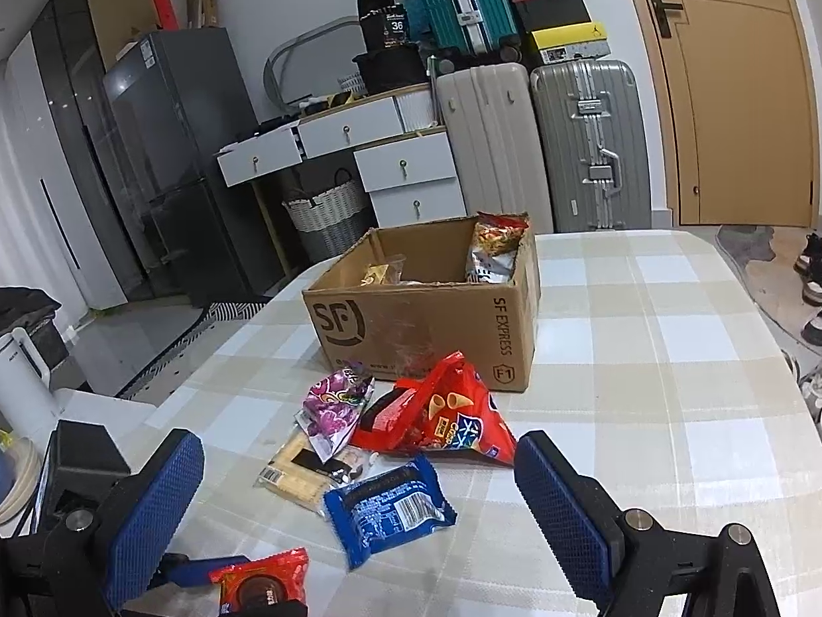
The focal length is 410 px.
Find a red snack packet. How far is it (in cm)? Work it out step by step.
Location: (448, 409)
Edges: (432, 450), (441, 359)
Apparent span = sqrt((441 - 432)^2 + (450 - 359)^2) = 91 px
Real span ≈ 6.1 cm
Distance from the camera = focal length * real span / apparent span = 410 * 6.1 / 91 = 27.5 cm
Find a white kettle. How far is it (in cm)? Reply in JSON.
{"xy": [14, 376], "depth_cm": 71.4}
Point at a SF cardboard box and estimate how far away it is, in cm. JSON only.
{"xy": [397, 331], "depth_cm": 34.7}
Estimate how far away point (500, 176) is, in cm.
127.4
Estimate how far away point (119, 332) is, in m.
2.558
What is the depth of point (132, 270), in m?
2.620
